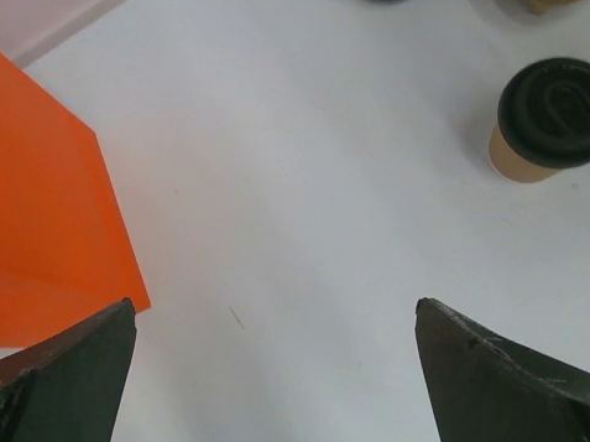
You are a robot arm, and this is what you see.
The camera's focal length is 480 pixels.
What's the spacing between the jaw tips and the black lid @ (562, 115)?
Answer:
Around 12.6 inches.
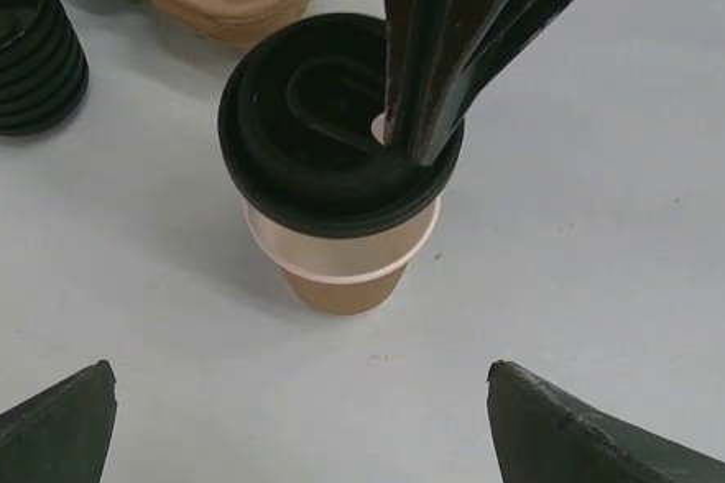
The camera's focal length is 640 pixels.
What's the spacing between the jaw tips and the tan paper cup @ (342, 276)?
Answer:
Around 5.2 inches.
